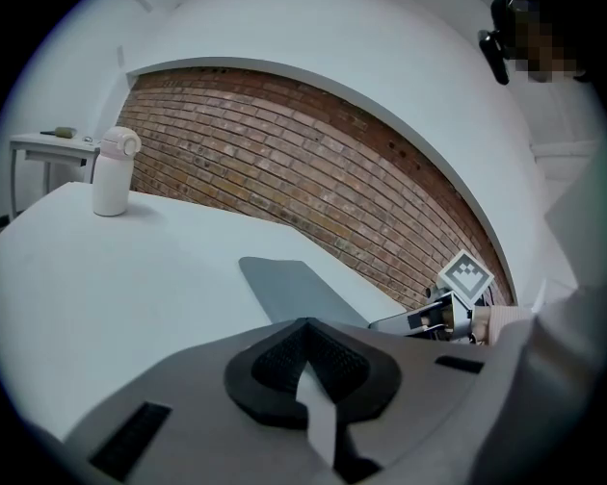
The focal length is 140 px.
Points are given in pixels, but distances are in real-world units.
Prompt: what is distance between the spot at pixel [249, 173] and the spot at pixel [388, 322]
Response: about 76.6 centimetres

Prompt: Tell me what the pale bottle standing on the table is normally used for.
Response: It is normally used for holding and carrying drinks.

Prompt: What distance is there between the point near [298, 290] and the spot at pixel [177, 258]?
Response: about 19.1 centimetres

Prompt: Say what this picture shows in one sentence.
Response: It shows a fisheye view from a gripper over a white table with a bottle on it, in a room with a brick wall.

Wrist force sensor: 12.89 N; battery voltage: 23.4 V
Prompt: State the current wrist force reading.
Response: 12.89 N

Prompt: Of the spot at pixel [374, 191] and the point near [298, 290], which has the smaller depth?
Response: the point near [298, 290]

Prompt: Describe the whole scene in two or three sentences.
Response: A wide-angle view looks over a white table with a pale bottle standing on it and a flat grey item lying near the gripper. Behind the table is a brick wall section framed by white walls, with a small side table at the left. Another gripper-like device with a square black-and-white marker is visible on the right.

